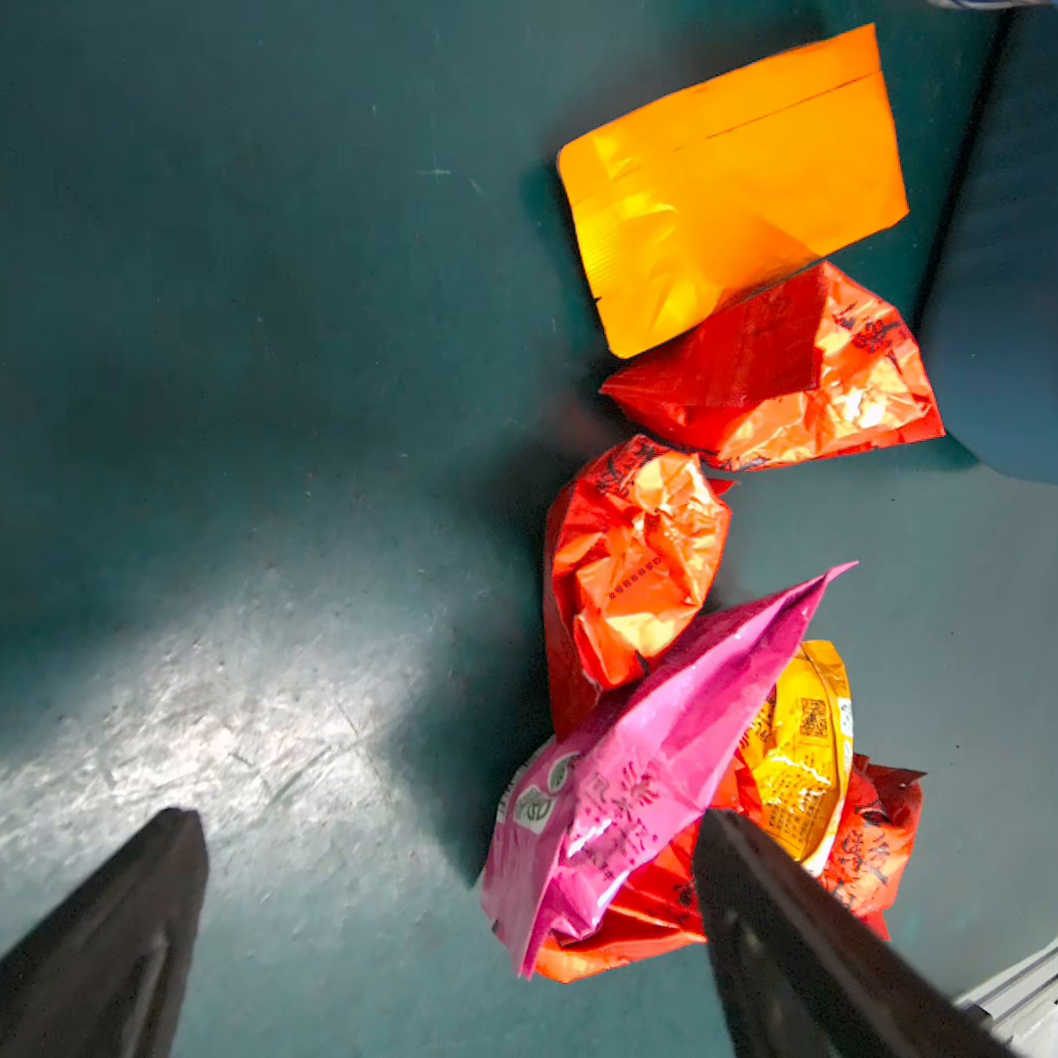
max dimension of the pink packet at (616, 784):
12.0 centimetres
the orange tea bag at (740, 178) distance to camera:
16.4 centimetres
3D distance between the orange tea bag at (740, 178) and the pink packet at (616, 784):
15.6 centimetres
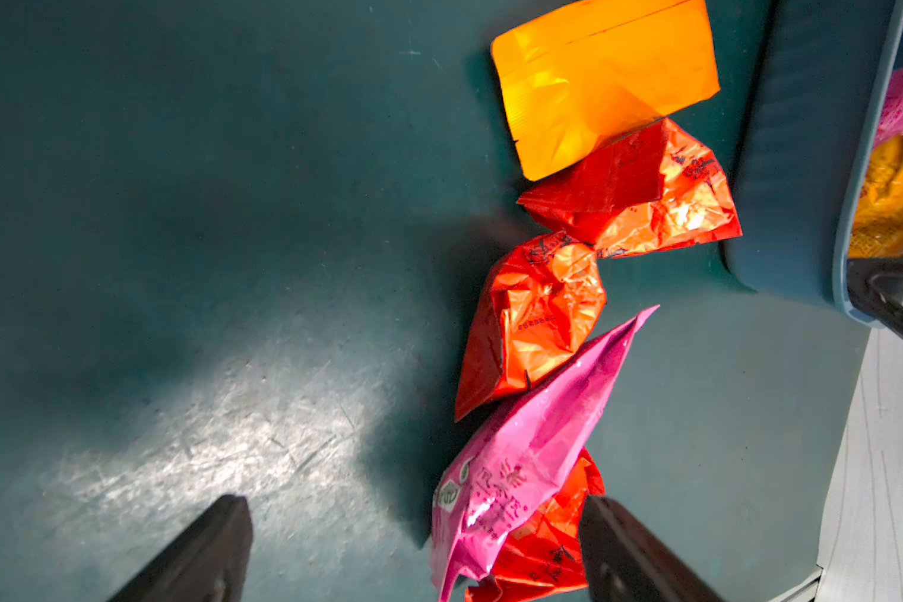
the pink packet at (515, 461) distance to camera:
15.1 centimetres
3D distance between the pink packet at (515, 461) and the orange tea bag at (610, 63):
15.7 centimetres
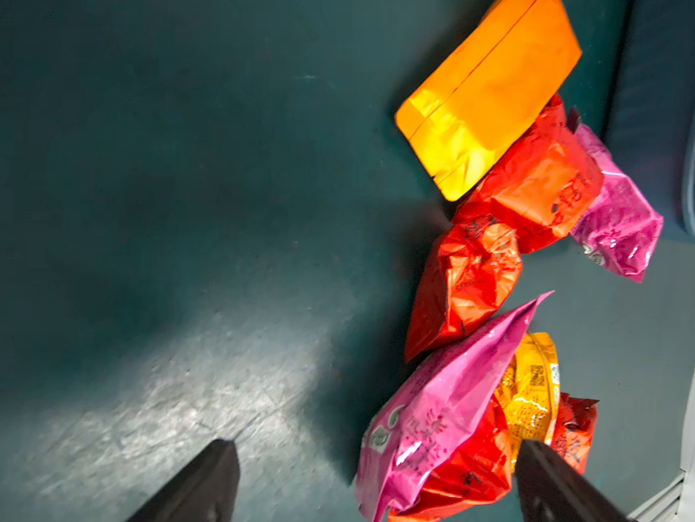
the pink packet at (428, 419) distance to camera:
14.9 centimetres
